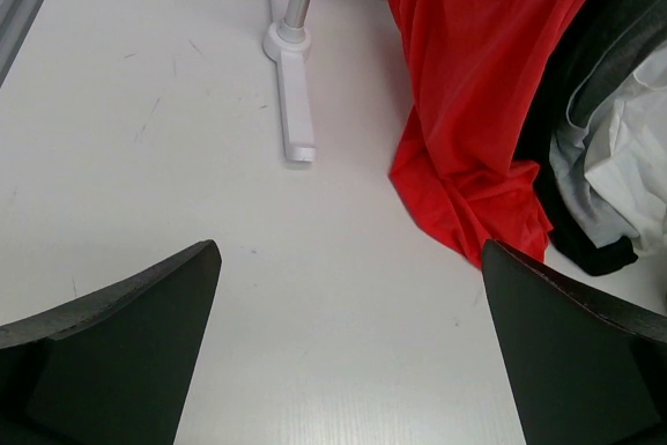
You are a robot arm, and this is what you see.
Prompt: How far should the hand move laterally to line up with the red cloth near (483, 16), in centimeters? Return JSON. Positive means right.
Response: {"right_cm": 12.3}

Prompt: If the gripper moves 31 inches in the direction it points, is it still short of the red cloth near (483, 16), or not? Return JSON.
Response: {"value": false}

